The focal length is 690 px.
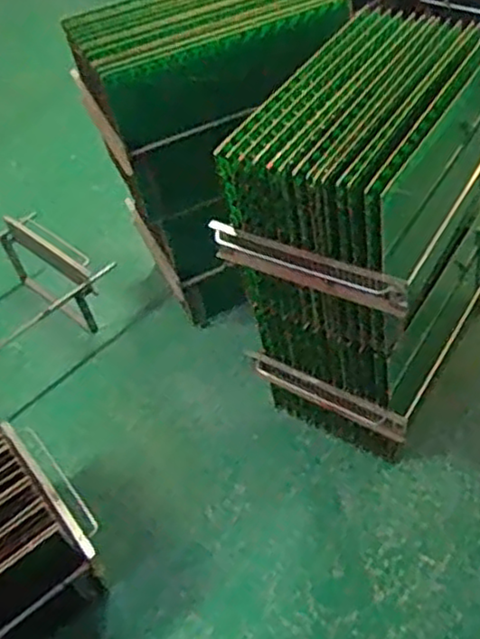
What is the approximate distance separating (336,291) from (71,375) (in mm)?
994

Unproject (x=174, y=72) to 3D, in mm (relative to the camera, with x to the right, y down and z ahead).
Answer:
(-142, -551, 1522)

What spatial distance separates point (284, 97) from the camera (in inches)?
50.33

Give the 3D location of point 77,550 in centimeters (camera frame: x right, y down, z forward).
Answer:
(-30.2, 43.5, 140.3)

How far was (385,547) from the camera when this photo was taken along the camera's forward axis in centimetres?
152.3

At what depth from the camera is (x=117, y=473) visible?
69.59 inches

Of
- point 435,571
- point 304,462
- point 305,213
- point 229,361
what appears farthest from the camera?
point 229,361

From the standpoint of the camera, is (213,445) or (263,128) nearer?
(263,128)

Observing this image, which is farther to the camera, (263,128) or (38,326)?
(38,326)

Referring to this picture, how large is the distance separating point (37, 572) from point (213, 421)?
1.860 feet

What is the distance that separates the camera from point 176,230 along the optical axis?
1.891m

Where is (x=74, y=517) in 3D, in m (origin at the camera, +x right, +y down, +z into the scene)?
(-0.334, 0.405, 1.516)

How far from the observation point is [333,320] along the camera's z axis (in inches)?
54.55

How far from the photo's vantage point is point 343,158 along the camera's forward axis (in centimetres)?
114.1

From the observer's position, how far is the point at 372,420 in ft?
4.861

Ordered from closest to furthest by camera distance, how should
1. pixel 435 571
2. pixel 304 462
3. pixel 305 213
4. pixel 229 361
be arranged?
pixel 305 213, pixel 435 571, pixel 304 462, pixel 229 361

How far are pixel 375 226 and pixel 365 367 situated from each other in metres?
0.391

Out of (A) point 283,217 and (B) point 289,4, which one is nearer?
(A) point 283,217

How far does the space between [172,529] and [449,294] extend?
2.814ft

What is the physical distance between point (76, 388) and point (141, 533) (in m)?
0.479

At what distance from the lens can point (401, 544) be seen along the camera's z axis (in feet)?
4.984

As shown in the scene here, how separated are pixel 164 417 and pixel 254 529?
392mm

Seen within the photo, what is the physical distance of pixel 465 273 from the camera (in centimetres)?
172.5
